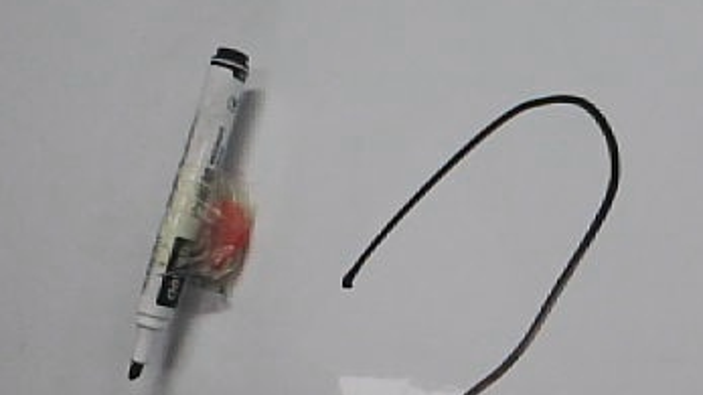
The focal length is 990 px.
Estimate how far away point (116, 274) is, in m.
0.44
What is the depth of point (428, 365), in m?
0.35
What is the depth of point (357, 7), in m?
0.41
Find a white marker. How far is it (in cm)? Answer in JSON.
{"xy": [229, 67], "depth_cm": 39.9}
